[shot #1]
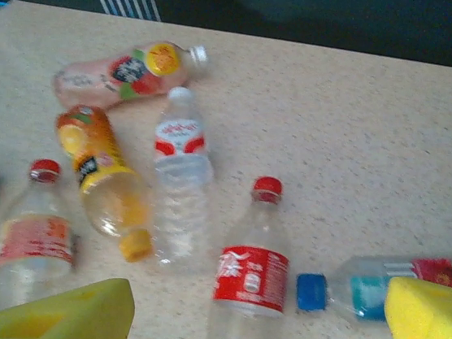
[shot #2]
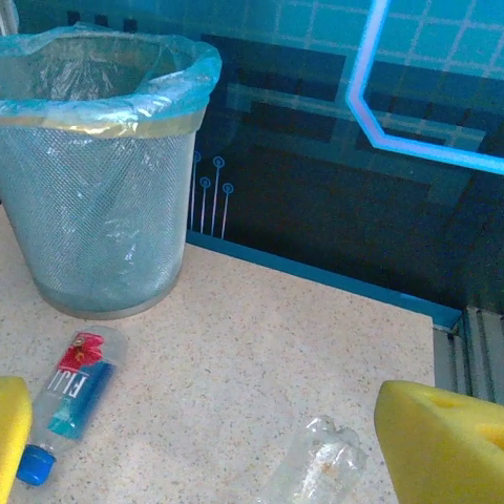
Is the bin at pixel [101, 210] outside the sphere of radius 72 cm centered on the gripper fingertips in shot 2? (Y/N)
N
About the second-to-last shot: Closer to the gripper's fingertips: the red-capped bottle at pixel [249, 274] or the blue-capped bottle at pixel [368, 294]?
The red-capped bottle
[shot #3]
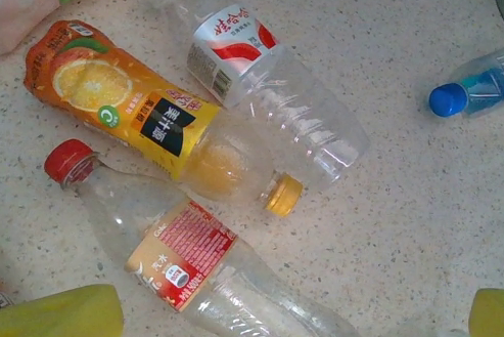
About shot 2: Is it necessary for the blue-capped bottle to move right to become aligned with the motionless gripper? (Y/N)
Y
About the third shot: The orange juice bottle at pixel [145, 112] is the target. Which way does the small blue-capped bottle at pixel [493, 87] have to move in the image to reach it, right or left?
Left
